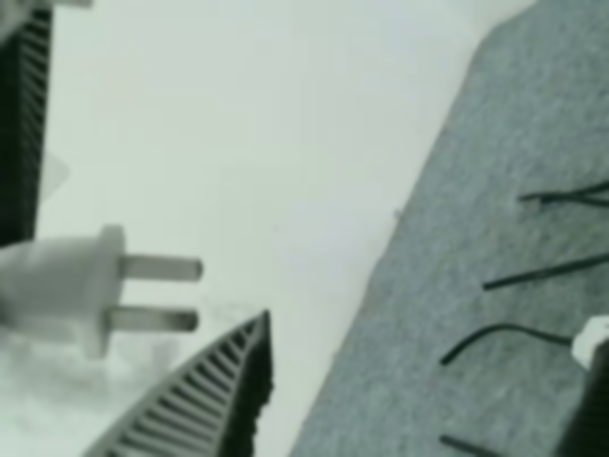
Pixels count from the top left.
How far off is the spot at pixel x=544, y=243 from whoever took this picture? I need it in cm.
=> 35.4
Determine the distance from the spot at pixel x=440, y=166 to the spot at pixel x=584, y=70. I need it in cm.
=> 18.2
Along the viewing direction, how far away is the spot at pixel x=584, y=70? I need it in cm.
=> 43.1
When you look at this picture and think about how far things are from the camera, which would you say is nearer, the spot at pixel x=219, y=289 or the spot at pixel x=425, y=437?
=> spot at pixel x=425, y=437
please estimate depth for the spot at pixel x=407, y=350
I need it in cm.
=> 43.2
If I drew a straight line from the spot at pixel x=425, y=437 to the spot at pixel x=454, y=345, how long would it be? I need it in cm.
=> 7.0
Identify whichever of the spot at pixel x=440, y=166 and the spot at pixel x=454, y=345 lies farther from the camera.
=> spot at pixel x=440, y=166
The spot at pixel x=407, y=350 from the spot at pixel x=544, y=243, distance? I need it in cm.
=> 14.6
